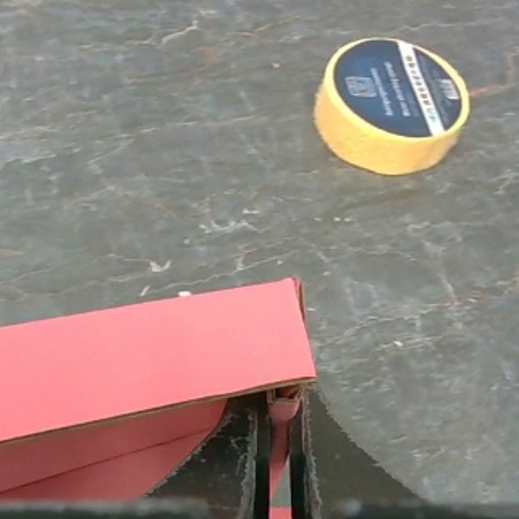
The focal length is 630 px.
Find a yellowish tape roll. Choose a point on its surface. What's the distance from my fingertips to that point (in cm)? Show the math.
Where the fingertips would meet: pixel (280, 389), depth ~ 14.9 cm
Yellowish tape roll: pixel (392, 107), depth ~ 42.8 cm
Forward = object depth - fingertip depth = 42.8 - 14.9 = 27.9 cm
Right of the fingertips ~ 7.2 cm
Down from the fingertips ~ -15.6 cm
Total distance = sqrt(forward**2 + right**2 + down**2) = sqrt(27.9**2 + 7.2**2 + (-15.6)**2) = 32.8 cm
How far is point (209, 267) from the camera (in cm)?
38.1
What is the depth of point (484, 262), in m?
0.43
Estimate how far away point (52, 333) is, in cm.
10.2
